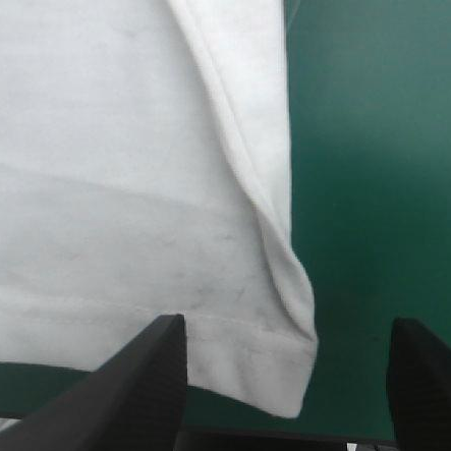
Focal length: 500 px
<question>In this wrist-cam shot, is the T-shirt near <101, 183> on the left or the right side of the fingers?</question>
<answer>left</answer>
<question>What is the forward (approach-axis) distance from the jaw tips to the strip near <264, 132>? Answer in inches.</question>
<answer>~0.6 inches</answer>
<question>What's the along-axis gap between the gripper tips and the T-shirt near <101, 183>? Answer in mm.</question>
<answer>~15 millimetres</answer>
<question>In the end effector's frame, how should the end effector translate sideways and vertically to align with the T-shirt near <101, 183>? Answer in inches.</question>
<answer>left by 1.8 inches; up by 1.5 inches</answer>
